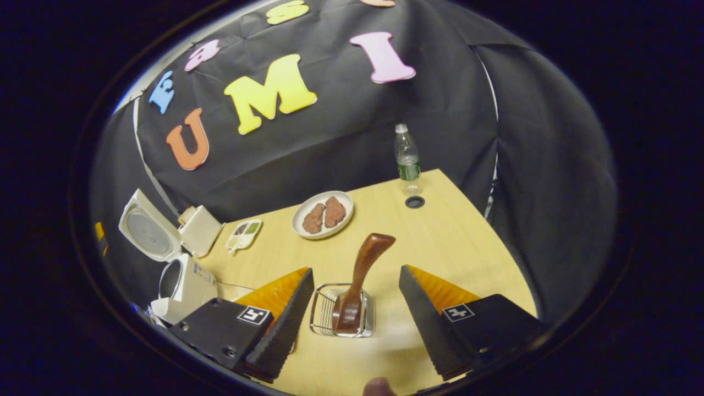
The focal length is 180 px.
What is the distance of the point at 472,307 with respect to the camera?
6.0cm

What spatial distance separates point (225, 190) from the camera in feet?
2.24

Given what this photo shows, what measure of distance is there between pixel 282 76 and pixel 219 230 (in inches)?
31.93

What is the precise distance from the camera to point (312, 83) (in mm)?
496

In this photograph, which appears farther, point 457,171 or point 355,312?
point 457,171

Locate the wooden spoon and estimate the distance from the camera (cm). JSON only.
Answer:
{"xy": [357, 281], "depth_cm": 17.4}

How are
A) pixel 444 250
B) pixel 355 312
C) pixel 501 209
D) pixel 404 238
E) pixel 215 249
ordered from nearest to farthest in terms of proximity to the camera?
pixel 355 312 → pixel 444 250 → pixel 404 238 → pixel 215 249 → pixel 501 209

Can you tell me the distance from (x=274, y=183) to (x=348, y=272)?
540 mm

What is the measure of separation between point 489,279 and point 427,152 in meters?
0.57

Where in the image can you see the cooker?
(184, 286)

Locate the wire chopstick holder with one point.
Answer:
(324, 316)

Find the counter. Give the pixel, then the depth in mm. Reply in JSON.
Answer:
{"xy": [439, 231], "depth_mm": 346}

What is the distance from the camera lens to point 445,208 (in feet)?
1.30

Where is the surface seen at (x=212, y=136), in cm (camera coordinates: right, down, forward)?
(-62.9, -33.3, 54.6)

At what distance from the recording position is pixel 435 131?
58.1 cm

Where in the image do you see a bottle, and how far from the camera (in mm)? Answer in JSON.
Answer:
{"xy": [407, 157], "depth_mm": 415}

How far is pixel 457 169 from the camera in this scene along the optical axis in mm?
663

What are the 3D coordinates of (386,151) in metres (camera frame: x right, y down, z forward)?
(0.128, -0.217, 0.640)

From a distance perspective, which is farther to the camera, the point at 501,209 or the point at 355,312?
the point at 501,209

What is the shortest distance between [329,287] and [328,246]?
0.13m

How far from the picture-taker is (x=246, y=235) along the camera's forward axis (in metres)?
0.56

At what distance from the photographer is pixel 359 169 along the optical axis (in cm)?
67.9
